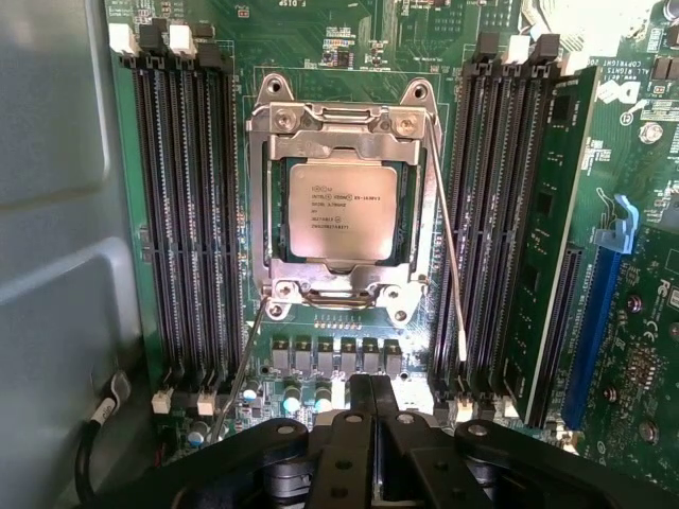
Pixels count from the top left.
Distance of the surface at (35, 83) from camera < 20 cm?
yes
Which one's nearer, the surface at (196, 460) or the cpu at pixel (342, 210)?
the surface at (196, 460)
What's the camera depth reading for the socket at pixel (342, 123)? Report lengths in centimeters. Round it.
~16 cm
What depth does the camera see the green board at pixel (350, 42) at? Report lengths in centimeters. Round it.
~16 cm
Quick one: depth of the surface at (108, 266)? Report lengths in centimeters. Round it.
~17 cm
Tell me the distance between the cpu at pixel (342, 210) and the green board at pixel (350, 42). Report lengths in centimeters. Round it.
~6 cm
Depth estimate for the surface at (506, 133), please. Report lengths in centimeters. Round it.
~16 cm
